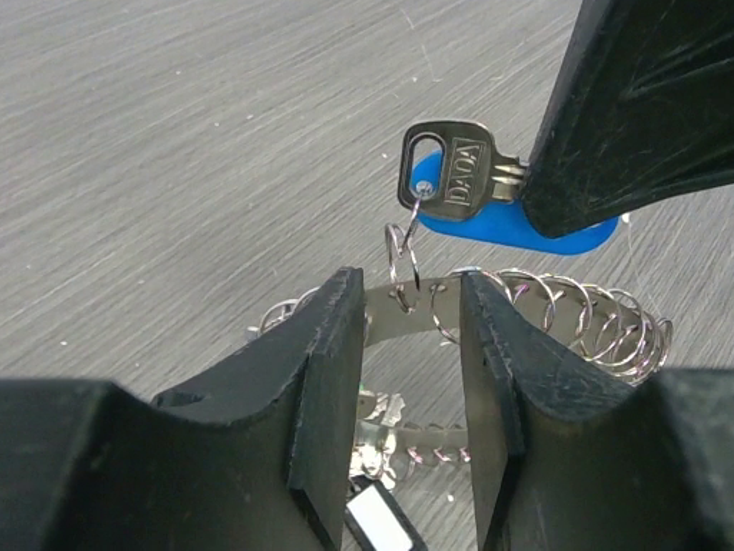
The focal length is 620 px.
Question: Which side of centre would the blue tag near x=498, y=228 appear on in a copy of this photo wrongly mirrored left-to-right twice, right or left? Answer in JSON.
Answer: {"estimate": "right"}

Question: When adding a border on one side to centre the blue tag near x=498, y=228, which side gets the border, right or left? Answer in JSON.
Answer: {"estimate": "right"}

